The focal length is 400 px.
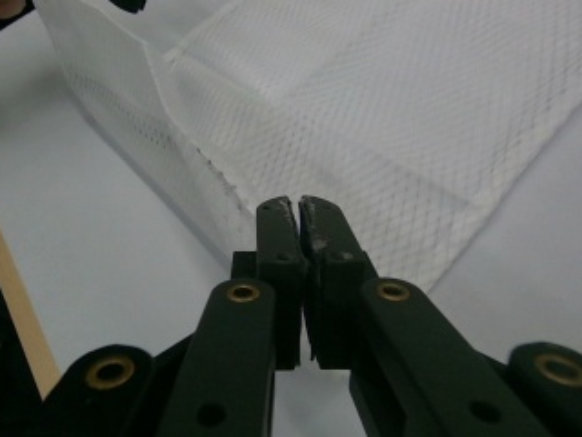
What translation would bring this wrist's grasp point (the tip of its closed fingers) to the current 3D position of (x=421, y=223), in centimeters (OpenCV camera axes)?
(6.4, -0.4, 9.5)

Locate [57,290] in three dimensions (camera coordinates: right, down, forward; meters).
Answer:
(-0.148, 0.046, 0.243)

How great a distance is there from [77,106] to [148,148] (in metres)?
0.138

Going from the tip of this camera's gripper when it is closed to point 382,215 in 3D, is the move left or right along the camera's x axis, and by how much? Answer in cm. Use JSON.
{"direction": "right", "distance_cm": 4.6}

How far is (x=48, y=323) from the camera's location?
23.2cm

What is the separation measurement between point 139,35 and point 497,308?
0.379 meters

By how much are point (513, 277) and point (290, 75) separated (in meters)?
0.198

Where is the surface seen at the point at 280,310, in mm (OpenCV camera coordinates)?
(-2, 18, 79)

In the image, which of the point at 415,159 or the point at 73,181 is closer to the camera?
the point at 415,159

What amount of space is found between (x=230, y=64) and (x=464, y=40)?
17.1 centimetres

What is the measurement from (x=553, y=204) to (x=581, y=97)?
74 mm

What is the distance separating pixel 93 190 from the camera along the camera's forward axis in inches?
11.10

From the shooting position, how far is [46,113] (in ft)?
1.147

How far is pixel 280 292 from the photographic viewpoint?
3.11 inches

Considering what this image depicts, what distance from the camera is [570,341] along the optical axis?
0.544 ft

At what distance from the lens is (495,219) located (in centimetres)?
20.0

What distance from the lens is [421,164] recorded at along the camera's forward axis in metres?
0.226

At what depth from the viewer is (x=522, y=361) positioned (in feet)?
0.194

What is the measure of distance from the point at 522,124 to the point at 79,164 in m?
0.304

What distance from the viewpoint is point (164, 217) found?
0.251 metres

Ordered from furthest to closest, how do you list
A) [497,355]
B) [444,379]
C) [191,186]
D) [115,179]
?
[115,179], [191,186], [497,355], [444,379]

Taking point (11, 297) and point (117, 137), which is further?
point (117, 137)

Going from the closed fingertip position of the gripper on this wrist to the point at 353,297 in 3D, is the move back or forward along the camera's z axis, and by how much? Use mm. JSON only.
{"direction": "back", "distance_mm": 35}

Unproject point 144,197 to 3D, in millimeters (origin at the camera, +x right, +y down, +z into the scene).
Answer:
(-100, -14, 264)

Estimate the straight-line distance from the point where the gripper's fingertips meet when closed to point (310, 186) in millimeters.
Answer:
126

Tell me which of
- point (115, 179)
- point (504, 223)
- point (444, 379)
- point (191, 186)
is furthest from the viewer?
point (115, 179)

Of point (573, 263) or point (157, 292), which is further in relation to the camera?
point (157, 292)
